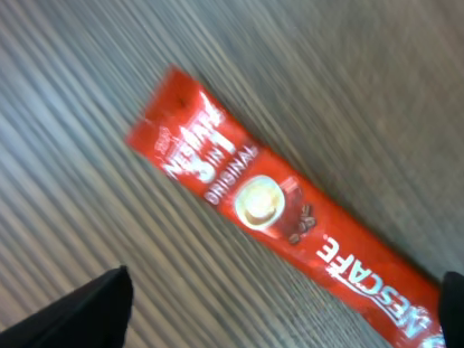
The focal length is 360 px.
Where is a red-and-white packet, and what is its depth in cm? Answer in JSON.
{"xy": [188, 134], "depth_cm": 12.6}
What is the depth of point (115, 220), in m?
0.146
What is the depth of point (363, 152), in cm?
13.0
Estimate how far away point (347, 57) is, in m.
0.126
